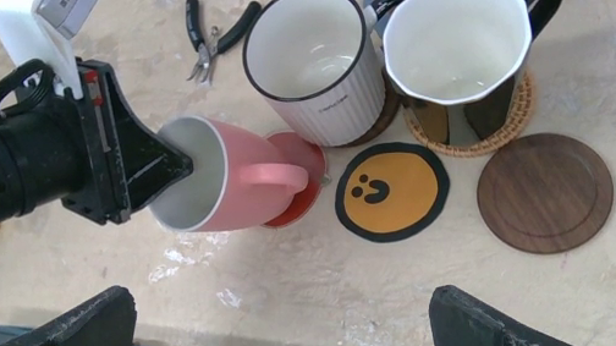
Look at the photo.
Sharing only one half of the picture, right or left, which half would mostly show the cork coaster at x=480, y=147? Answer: right
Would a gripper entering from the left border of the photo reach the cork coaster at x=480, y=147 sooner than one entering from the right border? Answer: no
